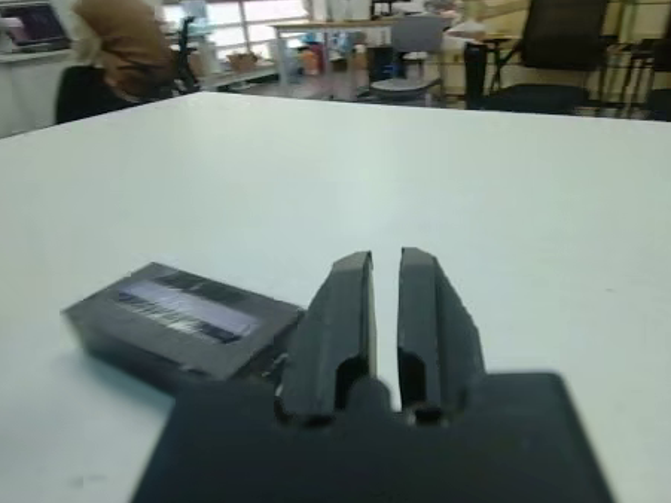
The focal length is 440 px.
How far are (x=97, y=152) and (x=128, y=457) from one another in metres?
0.584

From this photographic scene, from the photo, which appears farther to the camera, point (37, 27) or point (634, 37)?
point (37, 27)

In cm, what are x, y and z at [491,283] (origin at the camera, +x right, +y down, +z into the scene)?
(9.5, 1.9, 26.1)

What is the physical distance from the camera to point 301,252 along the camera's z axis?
32.5cm

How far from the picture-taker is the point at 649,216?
32.1 centimetres

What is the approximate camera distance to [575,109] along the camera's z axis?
218.9cm

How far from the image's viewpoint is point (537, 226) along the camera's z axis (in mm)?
324

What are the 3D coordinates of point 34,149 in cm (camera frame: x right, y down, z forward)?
(-44.2, -14.9, 71.2)

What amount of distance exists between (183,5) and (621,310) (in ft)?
15.058

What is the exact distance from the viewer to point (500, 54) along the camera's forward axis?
2.562 m

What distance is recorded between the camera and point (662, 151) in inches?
18.40

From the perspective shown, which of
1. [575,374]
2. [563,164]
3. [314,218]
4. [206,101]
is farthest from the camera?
[206,101]

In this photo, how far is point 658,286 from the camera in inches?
9.43

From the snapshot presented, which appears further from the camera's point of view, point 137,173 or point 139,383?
point 137,173

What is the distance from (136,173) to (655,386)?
550 millimetres

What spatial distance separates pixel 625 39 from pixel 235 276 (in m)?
2.912

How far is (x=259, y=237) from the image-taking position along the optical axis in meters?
0.355
